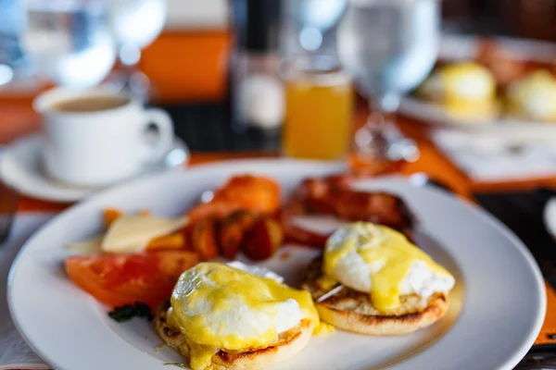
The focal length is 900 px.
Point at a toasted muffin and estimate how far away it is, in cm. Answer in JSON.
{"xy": [364, 311], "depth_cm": 55.3}
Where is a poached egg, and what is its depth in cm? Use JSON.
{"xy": [381, 265], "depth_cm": 56.3}
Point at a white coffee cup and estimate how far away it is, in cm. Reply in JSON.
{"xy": [98, 138], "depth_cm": 73.8}
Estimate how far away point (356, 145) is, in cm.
89.0
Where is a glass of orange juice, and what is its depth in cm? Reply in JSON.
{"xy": [317, 109], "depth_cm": 84.2}
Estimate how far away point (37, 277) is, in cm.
57.9
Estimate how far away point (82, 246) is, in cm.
63.0
